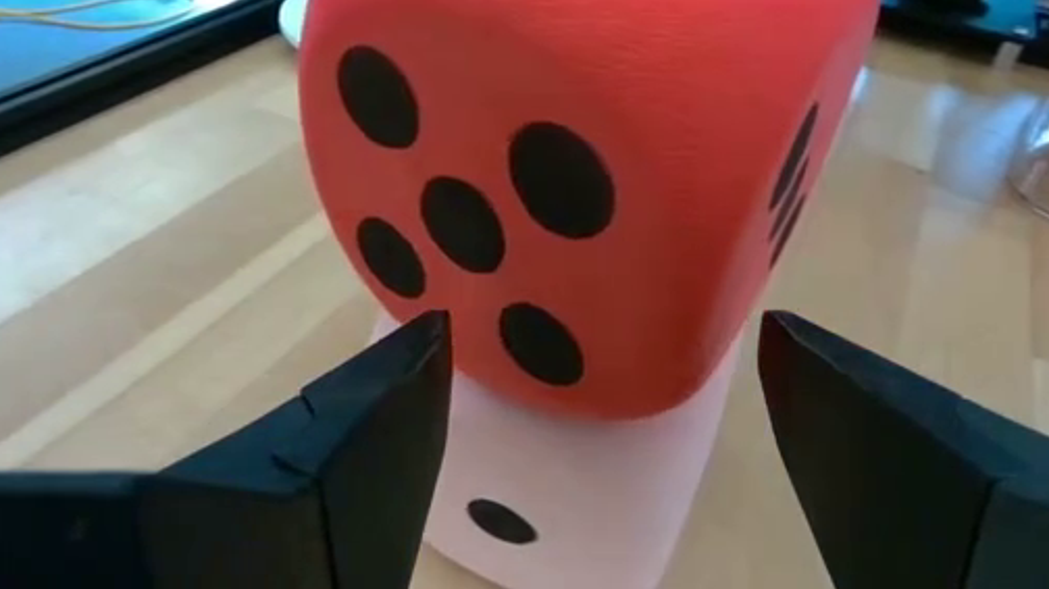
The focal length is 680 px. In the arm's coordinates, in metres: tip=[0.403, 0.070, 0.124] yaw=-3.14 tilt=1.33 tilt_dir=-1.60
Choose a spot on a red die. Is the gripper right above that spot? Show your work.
Red die: pixel (587, 30)
Going straight down, the gripper lands at: (598, 341)
Offset right in the image ≈ -0.011 m
Offset up in the image ≈ 0.001 m
Image right, in the arm's axes = (cos(yaw), sin(yaw)) = (cos(-3.14), sin(-3.14)) = (-1.000, -0.002)
Image up, in the arm's axes = (-sin(yaw), cos(yaw)) = (0.002, -1.000)
Move = offset right · image right + offset up · image up = -0.011 · (-1.000, -0.002) + 0.001 · (0.002, -1.000) = (0.011, -0.001) m
Goal = tip + move = (0.403, 0.070) + (0.011, -0.001) = (0.414, 0.069) m
Distance to move = √(0.011² + (-0.001)²) = 0.011 m
Lined up (within 0.02 m)? 0.011 < 0.02, so yes
